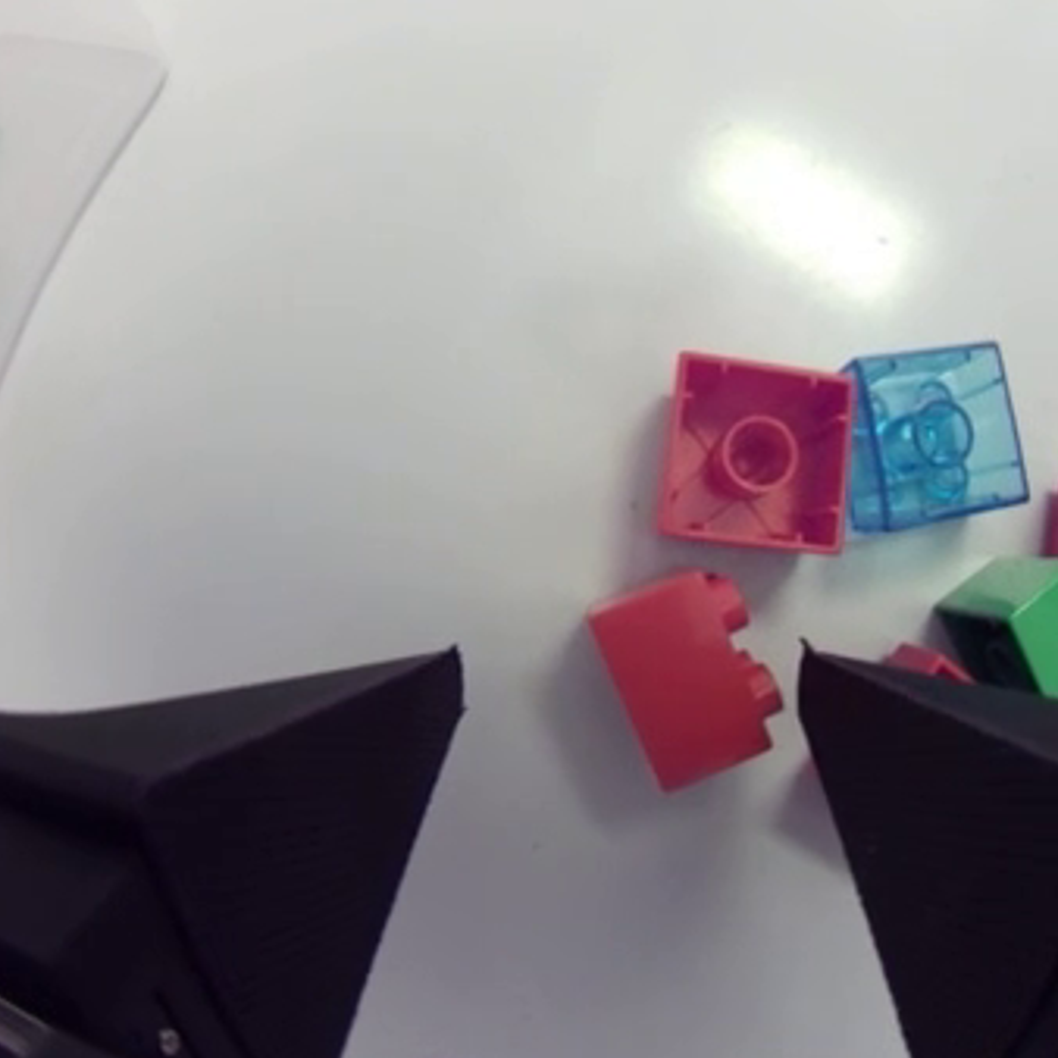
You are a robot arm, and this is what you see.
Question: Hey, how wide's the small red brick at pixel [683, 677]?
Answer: About 0.021 m, judging by the image.

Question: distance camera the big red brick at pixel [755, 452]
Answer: It's roughly 0.125 m from the lens.

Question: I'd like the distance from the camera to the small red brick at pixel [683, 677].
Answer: Around 0.107 m.

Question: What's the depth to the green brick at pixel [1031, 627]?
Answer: I'd estimate 0.109 m.

